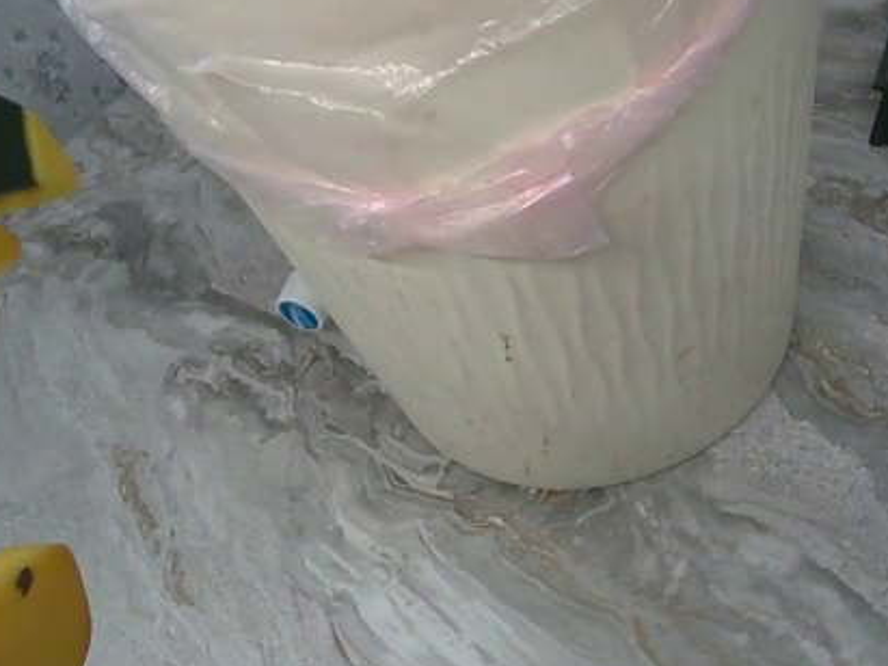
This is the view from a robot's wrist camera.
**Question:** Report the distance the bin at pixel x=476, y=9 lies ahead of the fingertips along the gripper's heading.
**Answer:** roughly 11.8 centimetres

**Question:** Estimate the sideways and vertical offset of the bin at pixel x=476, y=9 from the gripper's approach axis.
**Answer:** left 0.4 centimetres, then up 4.3 centimetres

